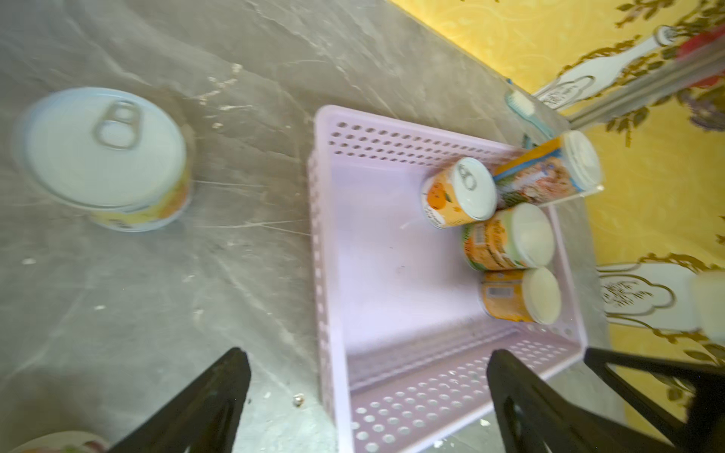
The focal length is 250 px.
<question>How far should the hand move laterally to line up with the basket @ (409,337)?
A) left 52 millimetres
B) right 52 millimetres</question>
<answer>B</answer>
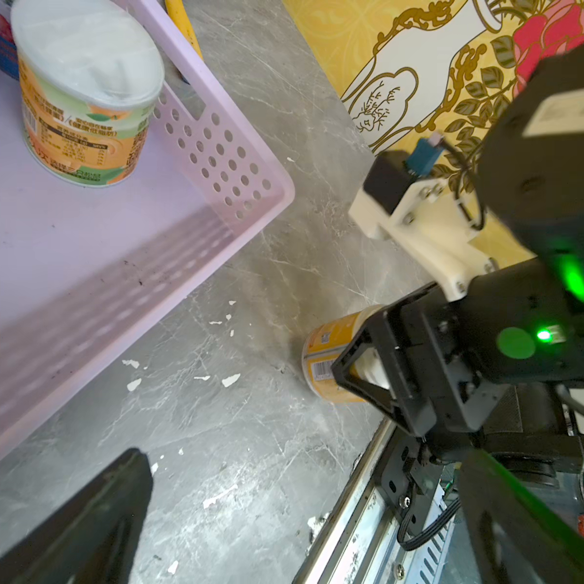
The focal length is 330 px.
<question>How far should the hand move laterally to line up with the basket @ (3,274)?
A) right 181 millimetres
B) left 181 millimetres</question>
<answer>B</answer>
